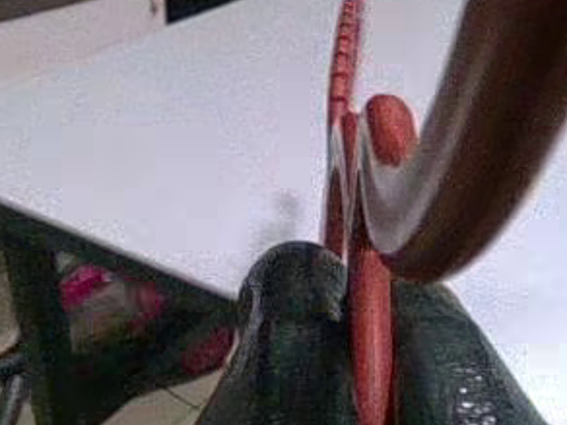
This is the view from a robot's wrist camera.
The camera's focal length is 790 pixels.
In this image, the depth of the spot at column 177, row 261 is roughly 13.7 inches.
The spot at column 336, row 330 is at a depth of 2.8 inches.
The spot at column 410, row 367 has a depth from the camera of 2.7 inches.
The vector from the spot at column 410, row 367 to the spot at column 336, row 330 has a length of 0.3 inches.
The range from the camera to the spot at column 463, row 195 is 2.4 inches.
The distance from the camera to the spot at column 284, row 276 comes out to 3.2 inches.
